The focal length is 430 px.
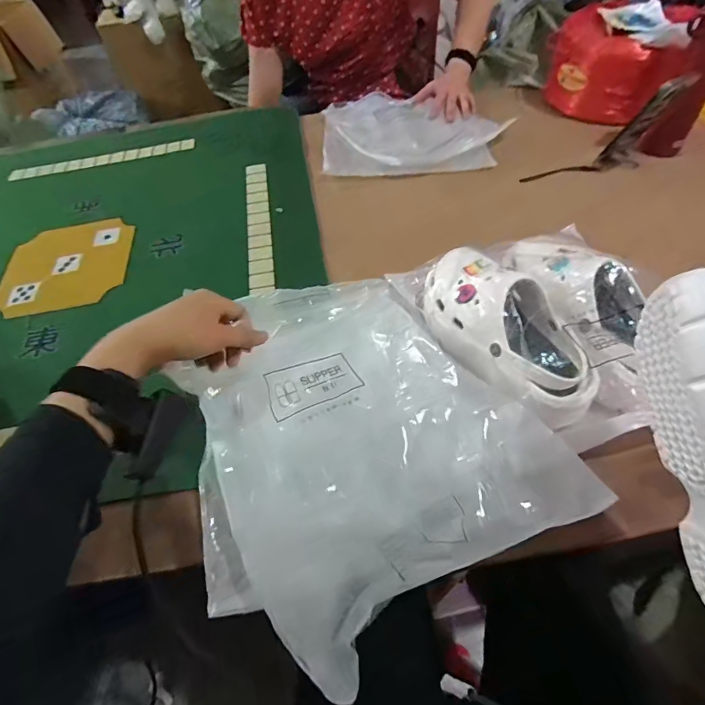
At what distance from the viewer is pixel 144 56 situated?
1.879 metres

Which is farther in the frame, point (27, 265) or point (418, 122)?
point (418, 122)

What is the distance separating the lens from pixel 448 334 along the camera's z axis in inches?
21.11

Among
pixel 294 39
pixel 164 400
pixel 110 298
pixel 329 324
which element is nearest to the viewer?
pixel 164 400

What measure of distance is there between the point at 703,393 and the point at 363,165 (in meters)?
0.683

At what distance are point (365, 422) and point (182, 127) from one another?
0.811 metres

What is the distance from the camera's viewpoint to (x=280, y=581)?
0.369m

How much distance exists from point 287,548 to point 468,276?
0.364m

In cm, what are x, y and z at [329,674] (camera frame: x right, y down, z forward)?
(-1.9, 26.2, 34.6)

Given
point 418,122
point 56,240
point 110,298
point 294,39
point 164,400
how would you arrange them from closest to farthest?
point 164,400, point 110,298, point 56,240, point 418,122, point 294,39

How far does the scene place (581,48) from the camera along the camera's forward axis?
0.793 m

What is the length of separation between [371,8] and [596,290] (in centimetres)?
86.1

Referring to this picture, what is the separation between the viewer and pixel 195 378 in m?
0.418

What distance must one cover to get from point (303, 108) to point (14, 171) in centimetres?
71.4

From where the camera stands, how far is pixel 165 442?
0.349m

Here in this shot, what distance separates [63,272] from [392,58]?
0.893 metres

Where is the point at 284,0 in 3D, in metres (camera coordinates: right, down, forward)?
(-0.149, -0.772, 0.956)

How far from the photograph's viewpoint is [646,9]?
2.631 ft

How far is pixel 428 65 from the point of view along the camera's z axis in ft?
3.919

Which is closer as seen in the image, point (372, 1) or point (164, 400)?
point (164, 400)

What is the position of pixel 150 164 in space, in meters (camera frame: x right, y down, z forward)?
(-0.402, -0.372, 0.859)

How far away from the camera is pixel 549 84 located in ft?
2.906

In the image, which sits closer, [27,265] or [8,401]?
[8,401]
